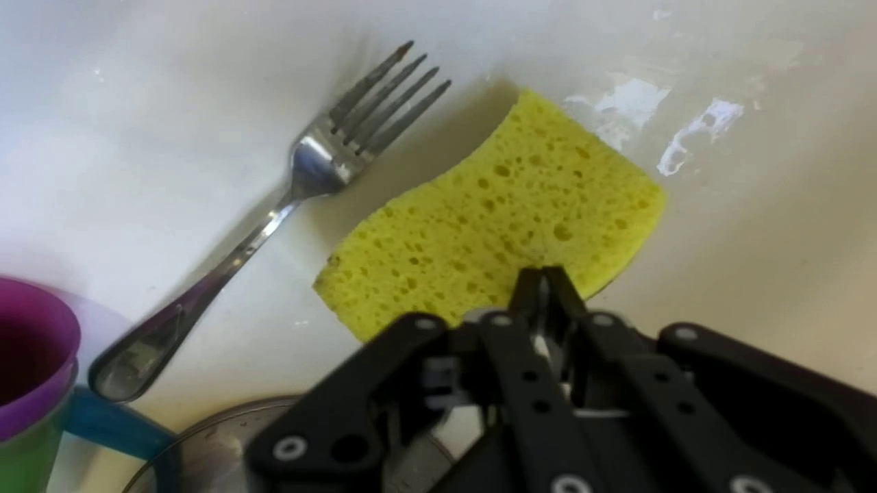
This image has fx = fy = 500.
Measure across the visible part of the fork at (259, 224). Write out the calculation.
Physical span ≈ 20.4 cm
Edges: (93, 390), (417, 68)
Span in the image = √((417 − 93)² + (390 − 68)²) = 457 px
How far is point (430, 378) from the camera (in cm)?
11.0
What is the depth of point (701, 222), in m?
0.242
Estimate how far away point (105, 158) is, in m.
0.193
